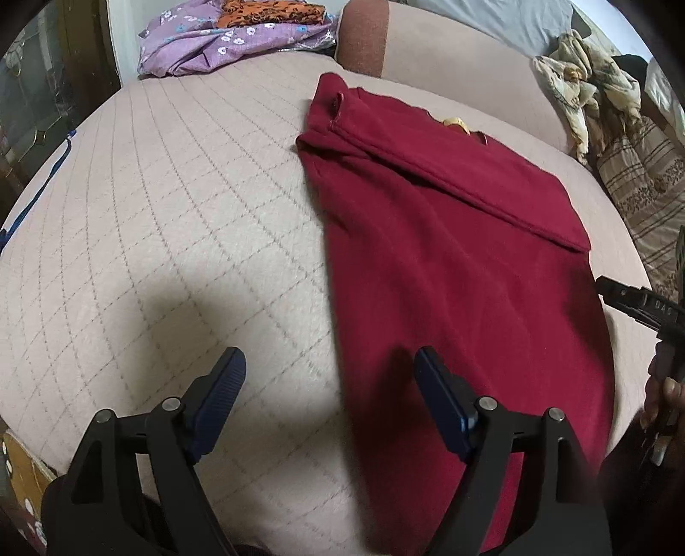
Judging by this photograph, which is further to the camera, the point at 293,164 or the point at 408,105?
the point at 408,105

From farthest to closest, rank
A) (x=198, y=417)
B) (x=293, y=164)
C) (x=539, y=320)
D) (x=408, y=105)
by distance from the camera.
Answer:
(x=408, y=105) → (x=293, y=164) → (x=539, y=320) → (x=198, y=417)

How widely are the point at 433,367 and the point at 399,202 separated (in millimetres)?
140

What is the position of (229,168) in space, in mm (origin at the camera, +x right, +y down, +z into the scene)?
(-89, -98, 206)

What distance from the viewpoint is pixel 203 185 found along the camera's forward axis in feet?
0.630

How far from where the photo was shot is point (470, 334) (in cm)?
14.8

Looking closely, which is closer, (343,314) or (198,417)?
(198,417)

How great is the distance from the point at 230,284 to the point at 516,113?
73.2cm

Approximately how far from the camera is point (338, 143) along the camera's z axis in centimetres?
20.4

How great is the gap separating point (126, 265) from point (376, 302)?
0.172 metres

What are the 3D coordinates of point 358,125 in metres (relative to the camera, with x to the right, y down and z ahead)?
(0.026, -0.138, 0.206)

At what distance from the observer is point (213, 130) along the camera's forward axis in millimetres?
239

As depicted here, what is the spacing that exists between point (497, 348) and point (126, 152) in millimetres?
408

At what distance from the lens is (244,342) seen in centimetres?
13.5

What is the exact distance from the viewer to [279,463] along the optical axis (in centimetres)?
10.5

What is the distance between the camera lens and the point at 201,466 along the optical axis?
3.83 inches

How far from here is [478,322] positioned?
15.4 centimetres

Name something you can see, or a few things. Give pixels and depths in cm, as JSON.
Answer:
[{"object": "partly folded red garment", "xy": [449, 257], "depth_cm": 17.3}, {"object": "quilted pink bed", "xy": [171, 214], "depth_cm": 17.3}]
